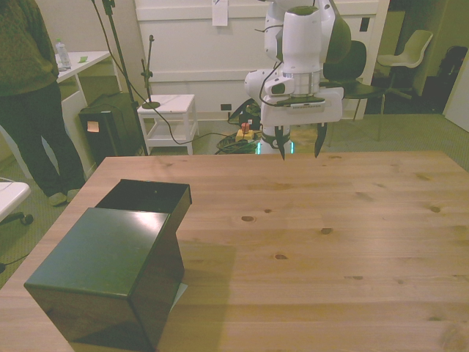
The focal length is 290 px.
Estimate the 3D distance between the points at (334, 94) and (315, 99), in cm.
4.4
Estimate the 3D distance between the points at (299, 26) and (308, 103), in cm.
17.0
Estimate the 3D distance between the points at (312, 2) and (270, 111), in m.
0.34
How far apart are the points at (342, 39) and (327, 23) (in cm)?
5.3
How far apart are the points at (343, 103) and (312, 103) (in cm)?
7.2
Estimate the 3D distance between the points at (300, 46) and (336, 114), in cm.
18.7
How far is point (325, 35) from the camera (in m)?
0.67
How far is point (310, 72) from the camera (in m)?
0.64
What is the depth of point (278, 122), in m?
0.70
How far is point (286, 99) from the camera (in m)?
0.67
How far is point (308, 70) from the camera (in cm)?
62.4
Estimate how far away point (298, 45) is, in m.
0.60
